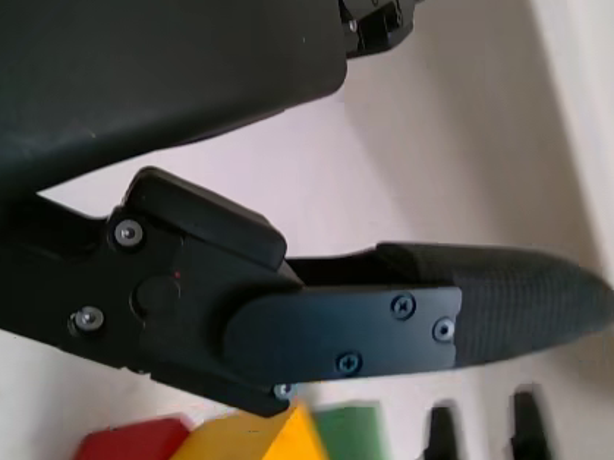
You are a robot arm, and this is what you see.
The distance from the camera to point [528, 53] is 47.2 centimetres.
Depth-wise, of point [500, 172] and point [561, 52], the nearer is point [561, 52].
The depth of point [460, 15] is 46.5 centimetres.
Point [440, 123] is at a depth of 54.4 centimetres.
